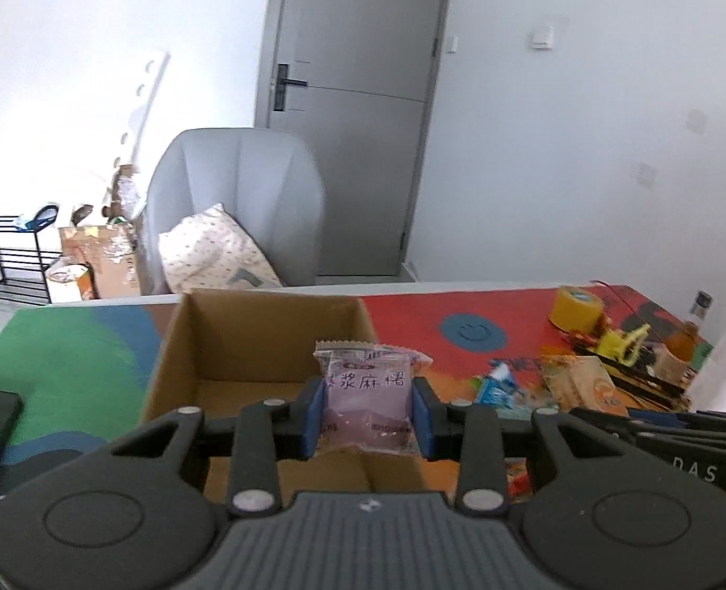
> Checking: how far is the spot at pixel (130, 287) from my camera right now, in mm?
1544 mm
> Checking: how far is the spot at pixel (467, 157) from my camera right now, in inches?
61.3 in
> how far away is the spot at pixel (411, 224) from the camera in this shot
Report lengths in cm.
215.8 cm
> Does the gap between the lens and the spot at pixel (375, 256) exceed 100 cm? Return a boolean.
True
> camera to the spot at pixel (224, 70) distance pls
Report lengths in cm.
151.0 cm
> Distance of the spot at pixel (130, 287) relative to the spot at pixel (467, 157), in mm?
1595 mm
